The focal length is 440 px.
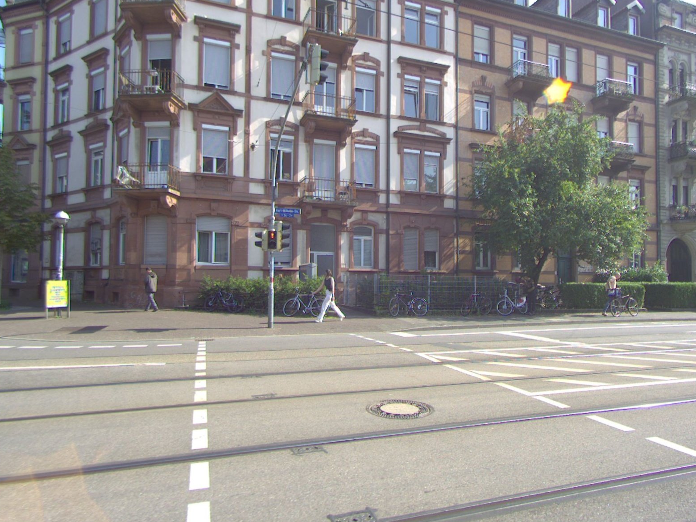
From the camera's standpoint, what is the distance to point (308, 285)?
16.7m

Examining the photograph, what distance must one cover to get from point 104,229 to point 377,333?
16013 mm

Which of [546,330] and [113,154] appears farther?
[113,154]

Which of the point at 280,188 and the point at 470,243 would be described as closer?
the point at 280,188

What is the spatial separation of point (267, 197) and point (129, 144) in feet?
19.9

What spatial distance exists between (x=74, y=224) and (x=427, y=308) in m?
17.9

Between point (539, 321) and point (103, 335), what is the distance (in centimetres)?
1293

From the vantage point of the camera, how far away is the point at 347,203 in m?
19.9

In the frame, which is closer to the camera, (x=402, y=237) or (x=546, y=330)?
(x=546, y=330)

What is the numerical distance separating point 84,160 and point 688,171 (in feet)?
119

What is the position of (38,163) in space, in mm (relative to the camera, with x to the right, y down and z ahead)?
(-16962, -5161, 24055)

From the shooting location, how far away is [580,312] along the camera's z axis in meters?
16.6

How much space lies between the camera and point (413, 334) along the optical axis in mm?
10786

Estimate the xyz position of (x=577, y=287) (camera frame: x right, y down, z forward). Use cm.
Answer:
(1002, 109, 1918)

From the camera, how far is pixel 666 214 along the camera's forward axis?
2806cm

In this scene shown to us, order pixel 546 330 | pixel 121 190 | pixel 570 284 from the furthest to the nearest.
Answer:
pixel 570 284
pixel 121 190
pixel 546 330

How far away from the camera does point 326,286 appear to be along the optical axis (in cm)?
1497

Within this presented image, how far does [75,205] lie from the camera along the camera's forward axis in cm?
2185

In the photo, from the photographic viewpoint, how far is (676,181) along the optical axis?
94.2 feet

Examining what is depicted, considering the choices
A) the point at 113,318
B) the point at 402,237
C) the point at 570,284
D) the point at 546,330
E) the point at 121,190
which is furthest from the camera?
the point at 402,237

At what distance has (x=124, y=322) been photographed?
1289 centimetres

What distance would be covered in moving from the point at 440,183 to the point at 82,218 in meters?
18.0

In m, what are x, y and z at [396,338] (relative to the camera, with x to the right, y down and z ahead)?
(1.11, 1.72, 10.12)
